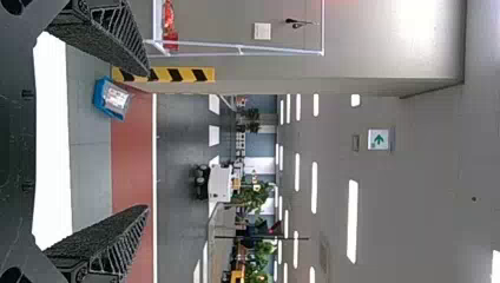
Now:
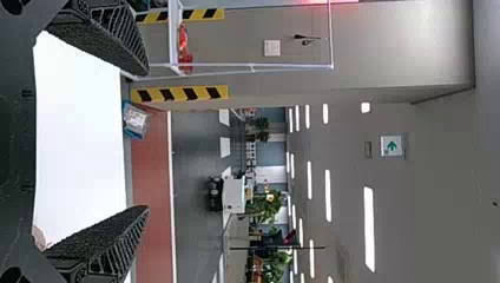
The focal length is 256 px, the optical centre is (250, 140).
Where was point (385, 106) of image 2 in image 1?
[374, 100]
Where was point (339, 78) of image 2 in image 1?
[329, 66]
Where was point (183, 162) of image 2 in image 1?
[168, 148]
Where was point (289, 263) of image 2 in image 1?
[273, 253]
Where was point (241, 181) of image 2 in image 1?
[228, 169]
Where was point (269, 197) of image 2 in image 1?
[256, 187]
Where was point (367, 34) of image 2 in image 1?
[360, 22]
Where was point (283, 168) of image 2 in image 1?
[272, 159]
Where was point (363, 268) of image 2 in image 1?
[344, 258]
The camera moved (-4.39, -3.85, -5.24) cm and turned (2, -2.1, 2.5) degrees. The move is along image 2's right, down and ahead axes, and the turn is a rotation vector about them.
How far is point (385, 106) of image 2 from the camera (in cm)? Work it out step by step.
Same point in image 1: (374, 100)
Lens distortion: small
Without the rotation = (374, 100) rotated by (-2, 2.1, -2.5) degrees = (383, 103)
Parallax in y = 103 − 106 = -3 px, too small to triangulate
Depth by eye ≈ 333.5 cm
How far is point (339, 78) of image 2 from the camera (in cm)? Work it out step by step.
Same point in image 1: (329, 66)
Lens distortion: small
Without the rotation = (329, 66) rotated by (-2, 2.1, -2.5) degrees = (335, 71)
Parallax in y = 71 − 78 = -7 px, too small to triangulate
Depth by eye ≈ 196.1 cm
